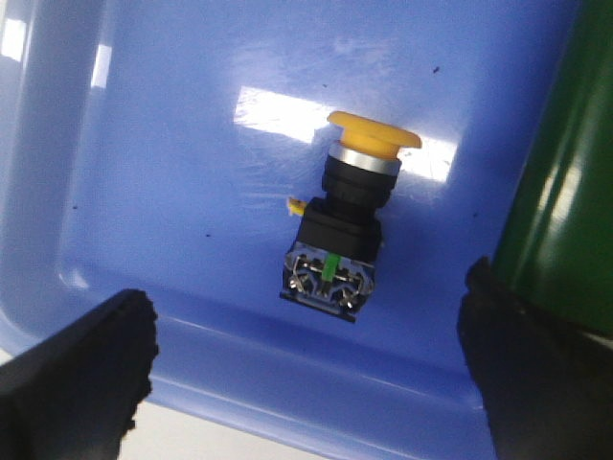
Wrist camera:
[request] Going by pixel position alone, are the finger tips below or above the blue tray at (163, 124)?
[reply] below
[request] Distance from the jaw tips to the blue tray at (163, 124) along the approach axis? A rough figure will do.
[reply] 12 centimeters
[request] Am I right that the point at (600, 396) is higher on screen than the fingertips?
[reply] no
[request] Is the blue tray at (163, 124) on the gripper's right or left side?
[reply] left
